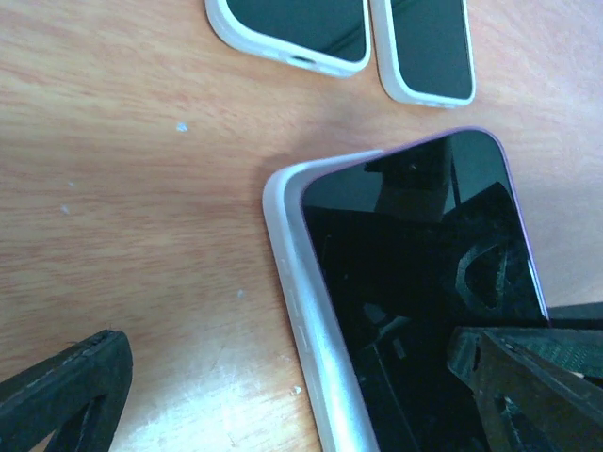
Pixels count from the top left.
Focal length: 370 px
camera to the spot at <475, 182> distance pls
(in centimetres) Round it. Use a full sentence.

In camera coordinates, the spot at <475, 182> has a depth of 12 centimetres.

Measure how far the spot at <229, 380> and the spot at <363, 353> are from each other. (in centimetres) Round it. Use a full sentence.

The direct distance between the spot at <229, 380> and the spot at <363, 353> works out to 5 centimetres.

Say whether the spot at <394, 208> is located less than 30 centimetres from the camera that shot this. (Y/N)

Y

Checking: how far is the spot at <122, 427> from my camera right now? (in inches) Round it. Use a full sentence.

The camera sees the spot at <122, 427> at a depth of 4 inches.

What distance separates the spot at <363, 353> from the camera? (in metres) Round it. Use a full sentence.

Seen from the camera, the spot at <363, 353> lies at a depth of 0.13 metres.

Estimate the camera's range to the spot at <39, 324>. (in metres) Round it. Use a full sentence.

The range from the camera to the spot at <39, 324> is 0.10 metres.

